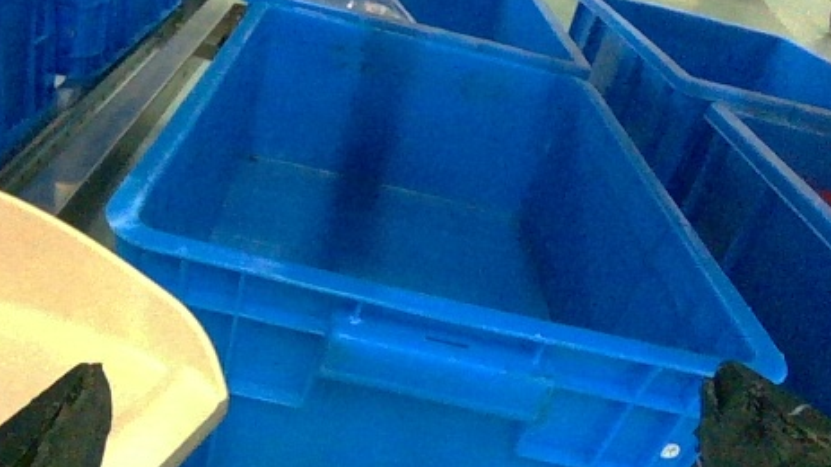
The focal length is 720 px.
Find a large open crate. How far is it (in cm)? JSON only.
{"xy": [426, 268], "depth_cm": 64.6}
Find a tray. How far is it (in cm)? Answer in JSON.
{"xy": [15, 340], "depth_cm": 27.9}
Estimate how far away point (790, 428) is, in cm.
8.5
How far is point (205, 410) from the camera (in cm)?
25.7
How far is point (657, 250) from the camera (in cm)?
44.9
